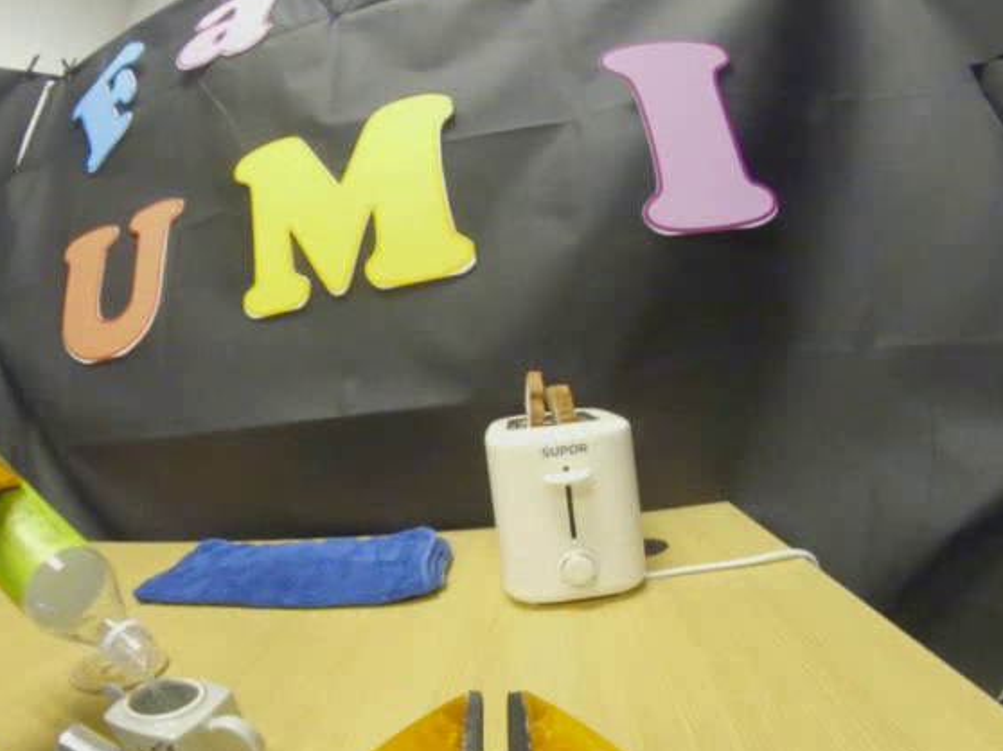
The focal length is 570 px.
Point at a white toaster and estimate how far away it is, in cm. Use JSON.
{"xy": [567, 509], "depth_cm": 45.8}
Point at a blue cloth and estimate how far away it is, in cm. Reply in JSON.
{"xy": [320, 572], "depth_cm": 57.0}
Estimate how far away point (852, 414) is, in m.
0.587
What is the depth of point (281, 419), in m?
0.754
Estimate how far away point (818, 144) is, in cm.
53.0
